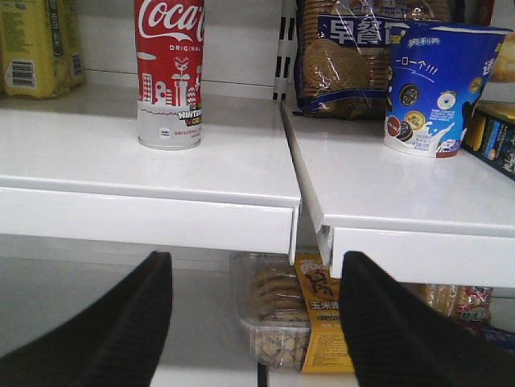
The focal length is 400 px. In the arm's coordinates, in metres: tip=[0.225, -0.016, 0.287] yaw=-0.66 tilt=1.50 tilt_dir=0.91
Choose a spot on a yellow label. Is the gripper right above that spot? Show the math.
Yellow label: at (327, 356)
Where the gripper would land: (249, 352)
Error right in the image ≈ 0.108 m
Error up in the image ≈ 0.239 m
Image right, in the arm's axes = (cos(yaw), sin(yaw)) = (cos(-0.66), sin(-0.66)) = (0.790, -0.613)
Image up, in the arm's axes = (-sin(yaw), cos(yaw)) = (0.613, 0.790)
Move = error right × image right + error up × image up = 0.108 × (0.790, -0.613) + 0.239 × (0.613, 0.790) = (0.232, 0.123) m
New position = tip + move = (0.225, -0.016) + (0.232, 0.123) = (0.457, 0.107) m
Length of the move = √(0.232² + 0.123²) = 0.263 m
Lined up (within 0.02 m)? 0.263 ≥ 0.02, so no
